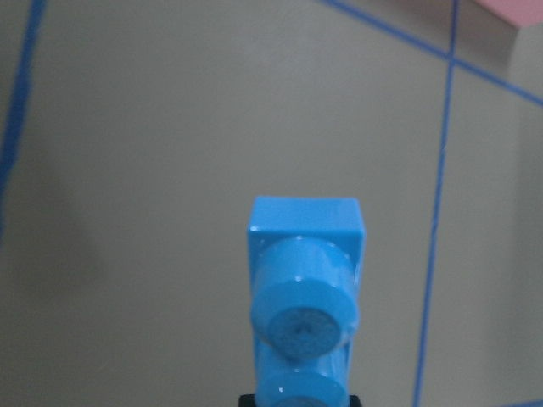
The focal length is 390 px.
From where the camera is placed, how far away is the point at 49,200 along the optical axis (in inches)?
10.51

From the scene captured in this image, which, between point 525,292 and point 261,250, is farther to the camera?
point 525,292

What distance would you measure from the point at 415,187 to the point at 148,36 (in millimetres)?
306

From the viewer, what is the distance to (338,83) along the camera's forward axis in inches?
15.31

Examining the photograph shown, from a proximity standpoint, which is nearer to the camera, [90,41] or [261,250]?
[261,250]

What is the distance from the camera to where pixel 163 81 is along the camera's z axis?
1.005ft

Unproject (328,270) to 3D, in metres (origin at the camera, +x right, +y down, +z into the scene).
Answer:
(0.014, 0.016, 0.097)

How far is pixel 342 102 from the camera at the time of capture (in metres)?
0.390

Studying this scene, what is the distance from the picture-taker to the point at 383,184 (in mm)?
412

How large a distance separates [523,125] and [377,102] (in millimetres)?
268

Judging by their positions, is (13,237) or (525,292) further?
(525,292)

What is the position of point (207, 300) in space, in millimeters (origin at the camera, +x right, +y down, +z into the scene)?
(-52, 76, 317)

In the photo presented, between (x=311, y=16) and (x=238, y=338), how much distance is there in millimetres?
302

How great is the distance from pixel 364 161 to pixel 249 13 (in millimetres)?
176

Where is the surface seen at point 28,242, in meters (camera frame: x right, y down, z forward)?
(-0.161, 0.025, 0.260)

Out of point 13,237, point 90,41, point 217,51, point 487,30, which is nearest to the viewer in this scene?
point 13,237

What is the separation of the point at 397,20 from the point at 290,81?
0.540ft

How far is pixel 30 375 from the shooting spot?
0.845 feet

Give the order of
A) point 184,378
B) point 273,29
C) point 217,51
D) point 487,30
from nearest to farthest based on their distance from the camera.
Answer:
point 184,378, point 217,51, point 273,29, point 487,30

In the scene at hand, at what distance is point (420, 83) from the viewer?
44.4 cm

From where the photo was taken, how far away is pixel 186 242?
311 millimetres

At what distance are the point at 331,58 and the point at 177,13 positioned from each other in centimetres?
15.1

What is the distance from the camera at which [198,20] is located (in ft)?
1.055
